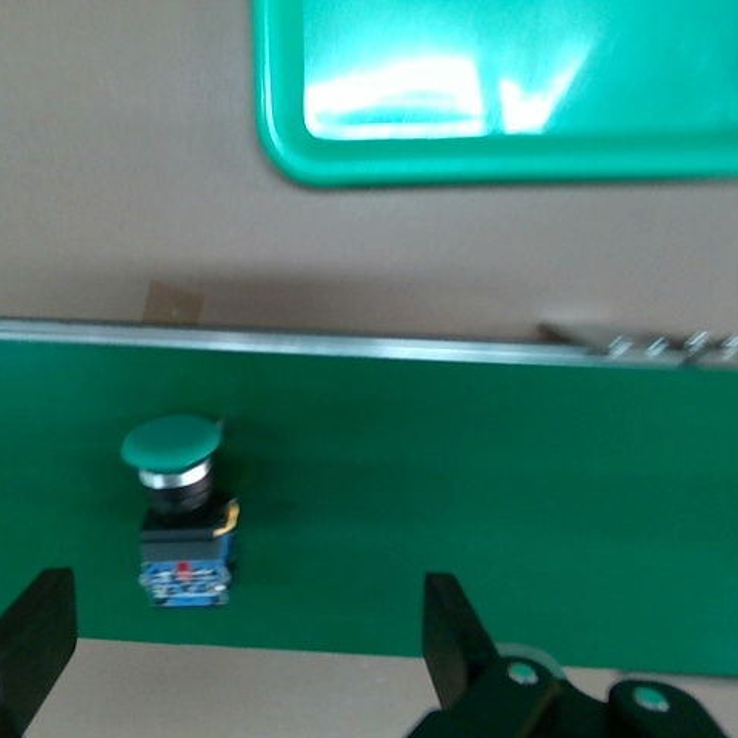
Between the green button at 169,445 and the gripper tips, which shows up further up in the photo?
the green button at 169,445
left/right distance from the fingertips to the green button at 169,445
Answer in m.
0.037 metres to the left
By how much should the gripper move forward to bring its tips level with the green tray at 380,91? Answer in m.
0.133 metres
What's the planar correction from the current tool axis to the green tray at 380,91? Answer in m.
0.052 metres to the right / 0.176 metres up
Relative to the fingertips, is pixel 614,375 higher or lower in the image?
higher
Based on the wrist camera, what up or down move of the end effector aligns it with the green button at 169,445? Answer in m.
0.023 metres up
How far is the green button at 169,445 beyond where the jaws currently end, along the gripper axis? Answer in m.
0.074 metres
